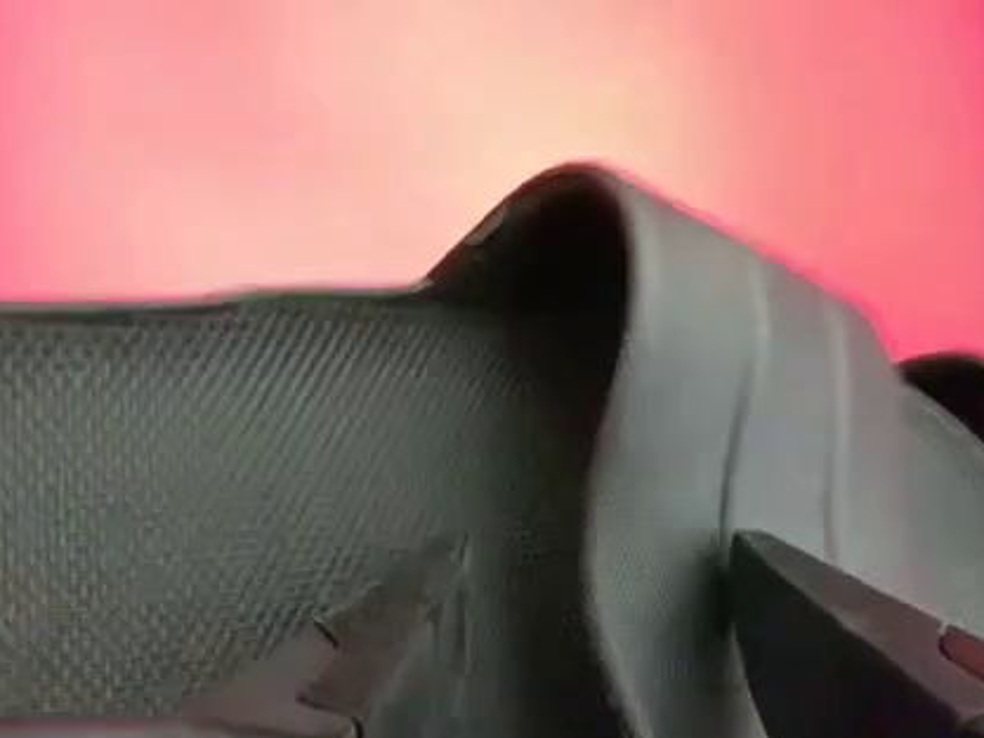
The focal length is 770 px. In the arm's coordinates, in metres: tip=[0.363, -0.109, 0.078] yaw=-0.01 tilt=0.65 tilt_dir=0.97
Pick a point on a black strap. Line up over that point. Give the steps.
Black strap: at (711, 449)
Going straight down, the gripper lands at: (597, 557)
Gap right in the picture ≈ 0.013 m
Gap up in the picture ≈ 0.015 m
Picture right, in the arm's axes = (cos(yaw), sin(yaw)) = (cos(-0.01), sin(-0.01)) = (1.000, -0.010)
Picture up, in the arm's axes = (-sin(yaw), cos(yaw)) = (0.010, 1.000)
Move = gap right · picture right + gap up · picture up = 0.013 · (1.000, -0.010) + 0.015 · (0.010, 1.000) = (0.013, 0.015) m
Goal = tip + move = (0.363, -0.109) + (0.013, 0.015) = (0.376, -0.094) m
Length of the move = √(0.013² + 0.015²) = 0.01985 m
Lined up to begin with (within 0.02 m)? 0.01985 < 0.02, so yes
